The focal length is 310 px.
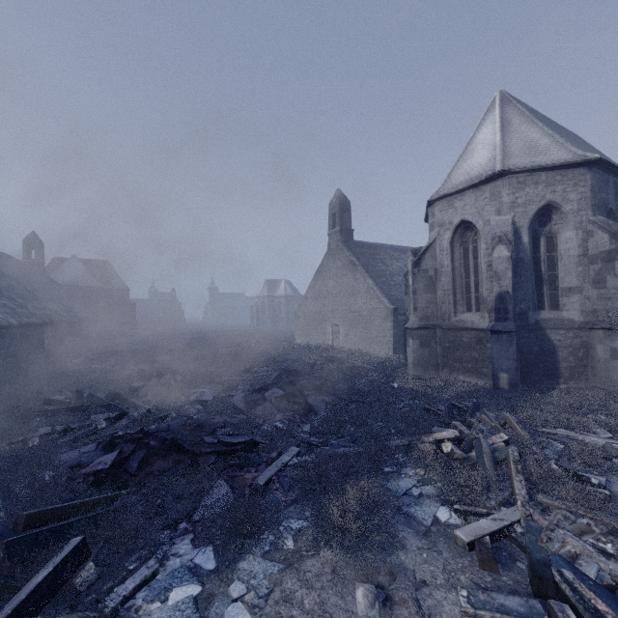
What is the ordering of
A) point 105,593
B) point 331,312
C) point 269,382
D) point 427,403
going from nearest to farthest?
point 105,593 → point 427,403 → point 269,382 → point 331,312

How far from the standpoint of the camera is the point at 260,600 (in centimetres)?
316

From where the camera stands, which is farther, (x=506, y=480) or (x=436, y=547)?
(x=506, y=480)

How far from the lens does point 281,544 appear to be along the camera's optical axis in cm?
383

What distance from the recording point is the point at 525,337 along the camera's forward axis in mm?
10258

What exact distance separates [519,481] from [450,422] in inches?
95.1

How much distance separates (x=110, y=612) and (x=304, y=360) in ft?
47.4

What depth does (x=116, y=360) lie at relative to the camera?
19531mm

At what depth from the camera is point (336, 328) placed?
83.3 feet

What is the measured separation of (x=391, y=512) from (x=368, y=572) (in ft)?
3.96

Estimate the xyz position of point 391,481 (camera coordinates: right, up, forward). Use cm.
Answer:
(141, -294, 528)

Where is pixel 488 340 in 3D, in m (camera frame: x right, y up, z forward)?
(6.39, -1.12, 11.03)

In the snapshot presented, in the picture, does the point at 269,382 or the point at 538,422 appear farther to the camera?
the point at 269,382

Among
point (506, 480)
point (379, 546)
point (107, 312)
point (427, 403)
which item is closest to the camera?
point (379, 546)

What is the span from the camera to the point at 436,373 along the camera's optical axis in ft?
41.4

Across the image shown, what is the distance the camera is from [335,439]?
267 inches

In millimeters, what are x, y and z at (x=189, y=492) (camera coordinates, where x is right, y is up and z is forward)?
(-1884, -2907, 4883)

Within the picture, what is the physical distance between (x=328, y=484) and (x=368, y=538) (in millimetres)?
961

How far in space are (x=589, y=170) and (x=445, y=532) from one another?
1211 cm

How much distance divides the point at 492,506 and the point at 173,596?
4163mm

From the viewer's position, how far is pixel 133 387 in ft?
35.8

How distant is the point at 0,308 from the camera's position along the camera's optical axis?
11453mm

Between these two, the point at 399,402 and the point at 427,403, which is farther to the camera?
the point at 399,402
